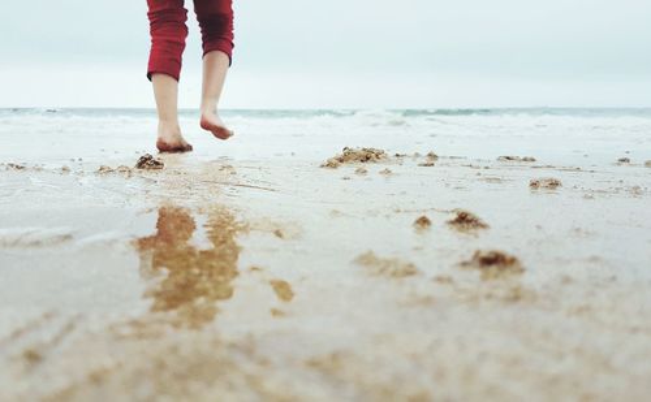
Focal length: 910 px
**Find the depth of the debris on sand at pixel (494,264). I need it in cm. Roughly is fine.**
97 cm

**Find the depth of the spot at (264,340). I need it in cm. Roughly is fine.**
77 cm

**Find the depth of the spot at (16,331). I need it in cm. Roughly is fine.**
79 cm

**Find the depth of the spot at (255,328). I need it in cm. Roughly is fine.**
79 cm

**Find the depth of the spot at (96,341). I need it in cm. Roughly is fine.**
77 cm

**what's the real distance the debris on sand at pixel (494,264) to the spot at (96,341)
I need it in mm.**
428 mm

